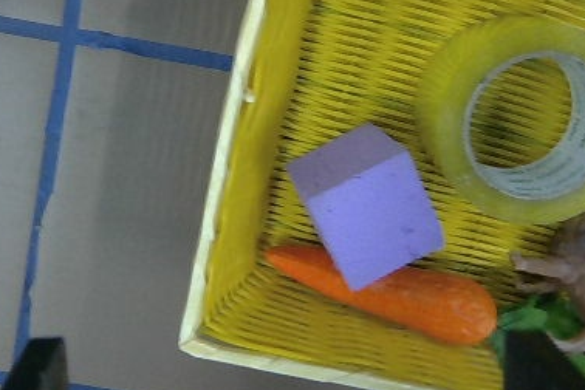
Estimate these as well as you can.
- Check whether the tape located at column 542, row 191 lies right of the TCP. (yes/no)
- yes
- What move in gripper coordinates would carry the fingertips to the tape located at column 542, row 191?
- 160 mm to the right / 21 mm down / 236 mm forward
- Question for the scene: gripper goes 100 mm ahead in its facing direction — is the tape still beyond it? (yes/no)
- yes
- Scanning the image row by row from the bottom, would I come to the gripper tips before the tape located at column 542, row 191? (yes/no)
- yes
